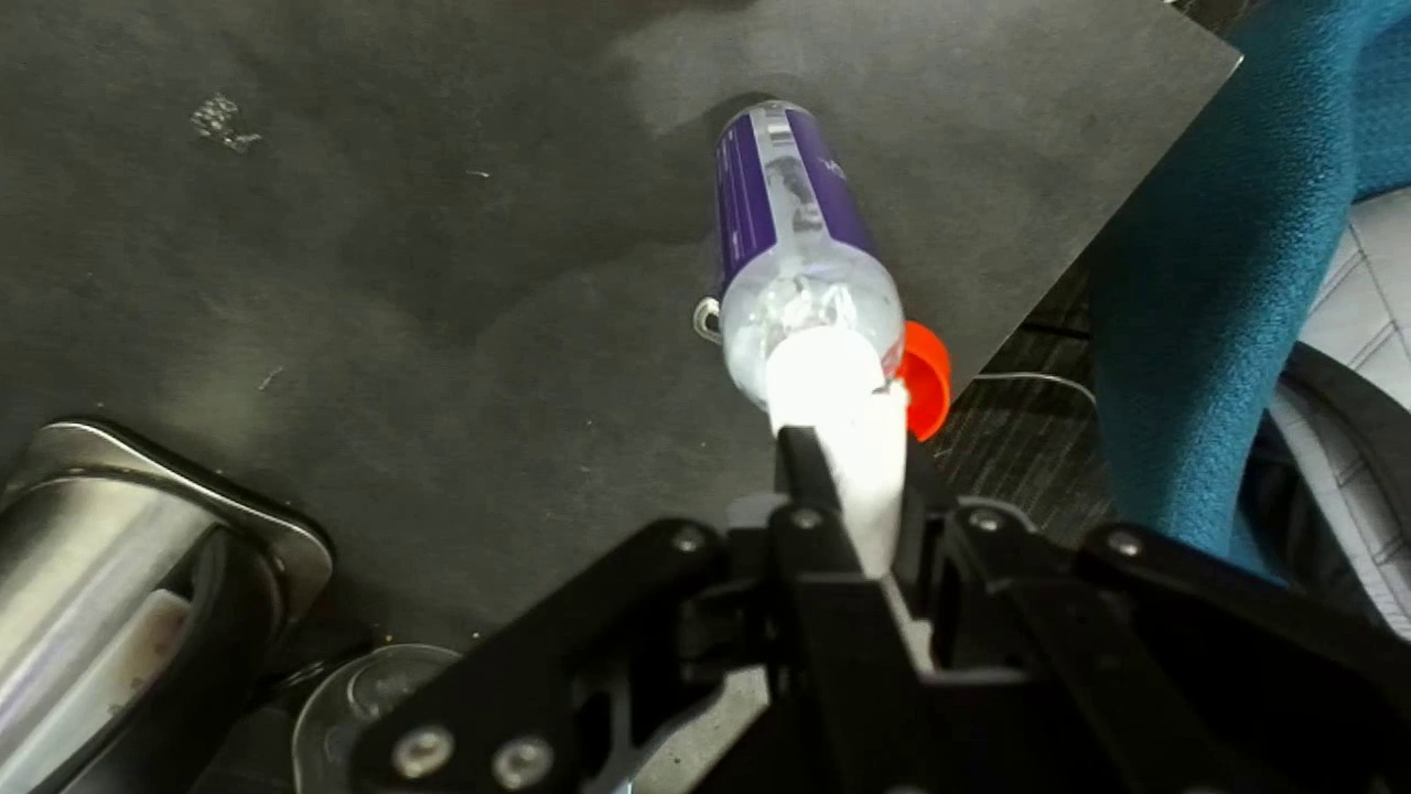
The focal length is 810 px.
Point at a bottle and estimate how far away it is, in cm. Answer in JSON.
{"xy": [810, 304], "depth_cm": 17.8}
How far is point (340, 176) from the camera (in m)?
0.351
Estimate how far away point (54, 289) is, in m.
0.383
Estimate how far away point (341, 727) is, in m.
0.494
